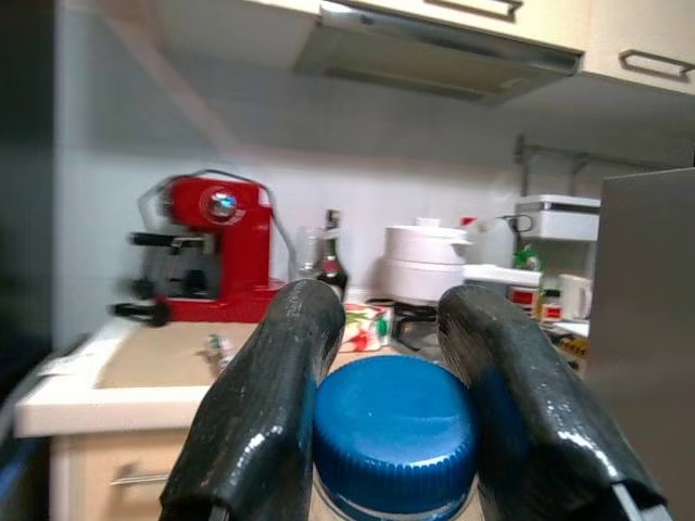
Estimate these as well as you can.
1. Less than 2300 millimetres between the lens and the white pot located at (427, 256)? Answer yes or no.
yes
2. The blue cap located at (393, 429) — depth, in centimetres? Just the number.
6.7
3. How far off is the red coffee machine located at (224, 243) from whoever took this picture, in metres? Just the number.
0.849
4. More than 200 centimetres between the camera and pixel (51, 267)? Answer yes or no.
no
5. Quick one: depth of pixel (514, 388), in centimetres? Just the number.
6.3
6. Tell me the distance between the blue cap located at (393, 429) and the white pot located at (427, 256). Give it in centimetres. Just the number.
88.7
